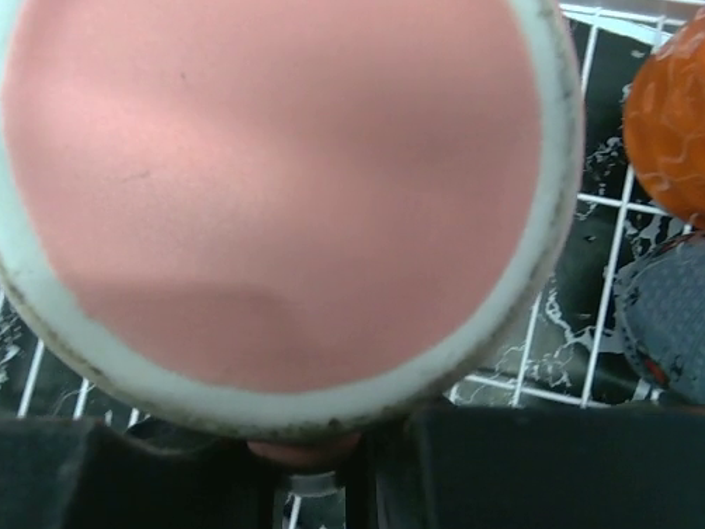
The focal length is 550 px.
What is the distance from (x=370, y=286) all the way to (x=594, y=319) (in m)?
0.24

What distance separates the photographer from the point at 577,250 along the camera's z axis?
27.3cm

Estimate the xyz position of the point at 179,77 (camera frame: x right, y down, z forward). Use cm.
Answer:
(-2.1, -2.3, 6.7)

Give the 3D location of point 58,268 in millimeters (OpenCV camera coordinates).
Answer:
(-34, 0, 64)

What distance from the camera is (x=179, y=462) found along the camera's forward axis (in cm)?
4.5

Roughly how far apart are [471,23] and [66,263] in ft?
0.19

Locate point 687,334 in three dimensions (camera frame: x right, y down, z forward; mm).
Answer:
(107, 23, 175)

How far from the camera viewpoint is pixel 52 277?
6.3 cm

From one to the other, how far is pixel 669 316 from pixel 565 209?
0.465 ft

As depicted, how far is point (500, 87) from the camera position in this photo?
70mm

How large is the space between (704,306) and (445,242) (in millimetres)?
141

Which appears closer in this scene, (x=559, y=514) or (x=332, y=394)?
(x=559, y=514)

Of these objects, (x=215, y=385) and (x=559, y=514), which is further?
(x=215, y=385)

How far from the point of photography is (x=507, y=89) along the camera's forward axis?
0.229 feet

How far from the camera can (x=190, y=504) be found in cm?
4.9

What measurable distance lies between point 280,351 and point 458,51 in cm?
4.3

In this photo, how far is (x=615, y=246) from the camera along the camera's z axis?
27.0 cm

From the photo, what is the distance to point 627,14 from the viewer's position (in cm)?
27.9

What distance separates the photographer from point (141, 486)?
0.04 meters

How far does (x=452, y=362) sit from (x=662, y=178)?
0.620ft
